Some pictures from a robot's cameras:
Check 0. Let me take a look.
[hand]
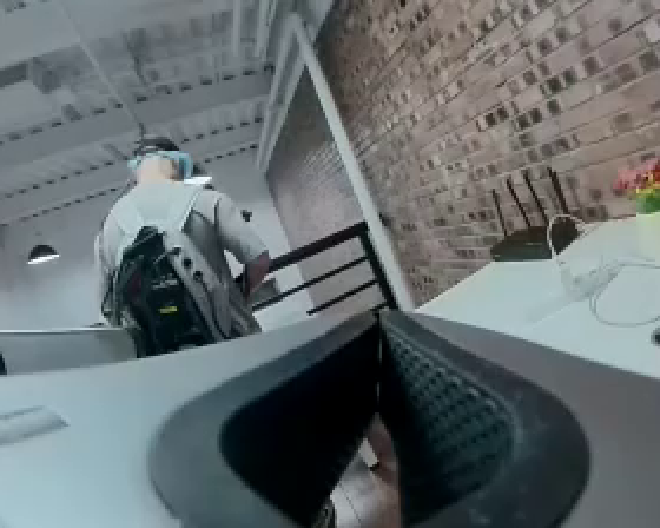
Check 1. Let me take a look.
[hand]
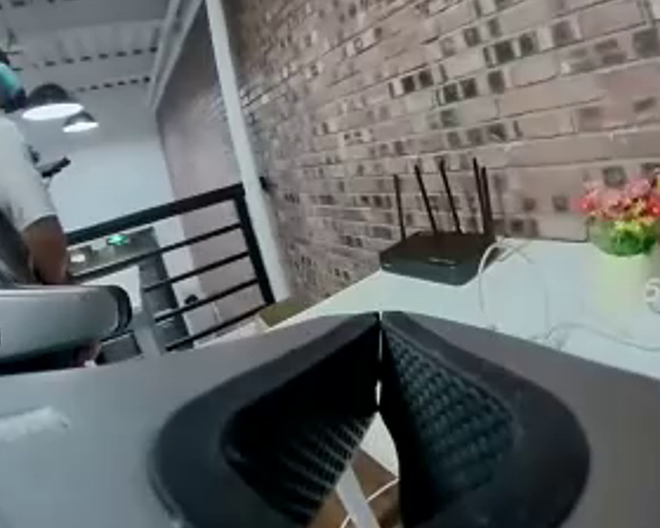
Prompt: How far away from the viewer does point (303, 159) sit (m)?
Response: Around 1.58 m.

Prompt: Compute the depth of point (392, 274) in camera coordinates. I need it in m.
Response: That's 0.87 m.

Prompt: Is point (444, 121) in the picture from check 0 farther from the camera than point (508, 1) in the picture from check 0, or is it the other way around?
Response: Point (444, 121) in the picture from check 0 is further away.

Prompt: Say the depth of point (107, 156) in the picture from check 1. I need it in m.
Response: Depth: 4.25 m.

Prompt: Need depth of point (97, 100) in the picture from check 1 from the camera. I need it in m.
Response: Estimated at 4.00 m.

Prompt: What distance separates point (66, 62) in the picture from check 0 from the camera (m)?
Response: 2.15 m or so.

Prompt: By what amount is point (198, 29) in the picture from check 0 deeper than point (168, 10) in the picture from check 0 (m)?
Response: Point (198, 29) in the picture from check 0 sits 0.67 m further back.

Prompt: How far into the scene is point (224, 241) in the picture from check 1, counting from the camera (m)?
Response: I'd estimate 2.25 m.

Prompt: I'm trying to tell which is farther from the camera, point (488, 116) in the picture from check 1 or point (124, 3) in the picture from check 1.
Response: That's point (124, 3) in the picture from check 1.

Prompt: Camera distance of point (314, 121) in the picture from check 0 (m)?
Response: About 2.86 m from the camera.

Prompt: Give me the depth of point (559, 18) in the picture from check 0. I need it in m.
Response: About 0.67 m from the camera.

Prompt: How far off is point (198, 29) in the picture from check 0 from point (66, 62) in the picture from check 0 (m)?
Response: I get 1.07 m.

